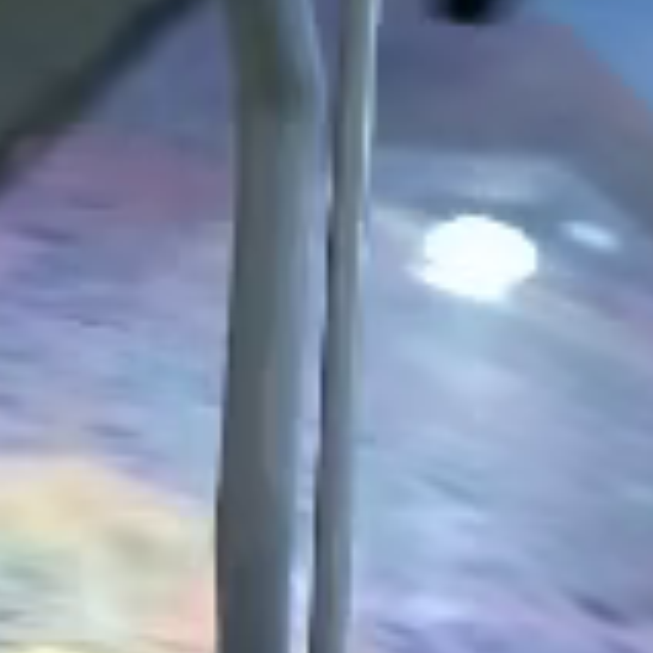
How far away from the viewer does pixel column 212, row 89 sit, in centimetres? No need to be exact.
Somewhere near 60 cm.
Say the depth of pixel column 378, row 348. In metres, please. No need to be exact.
That's 0.55 m.
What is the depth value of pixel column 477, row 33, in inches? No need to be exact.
Estimated at 25 in.
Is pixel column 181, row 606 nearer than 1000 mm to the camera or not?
yes
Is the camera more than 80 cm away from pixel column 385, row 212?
no
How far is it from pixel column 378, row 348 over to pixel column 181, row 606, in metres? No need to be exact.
approx 0.13 m
